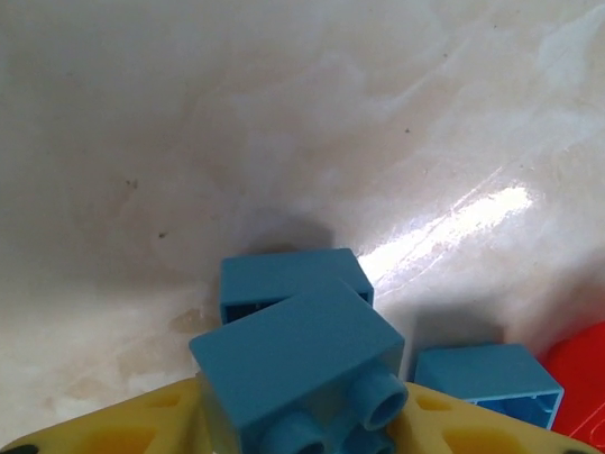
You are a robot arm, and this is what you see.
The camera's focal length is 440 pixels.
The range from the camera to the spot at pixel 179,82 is 0.09 m.
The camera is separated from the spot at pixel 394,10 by 0.09 m.
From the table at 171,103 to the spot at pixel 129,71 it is 0.01 m.
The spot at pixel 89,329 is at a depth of 0.11 m.
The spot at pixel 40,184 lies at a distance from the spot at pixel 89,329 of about 0.04 m.
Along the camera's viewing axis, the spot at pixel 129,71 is 0.09 m out.
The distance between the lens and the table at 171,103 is 0.09 m.
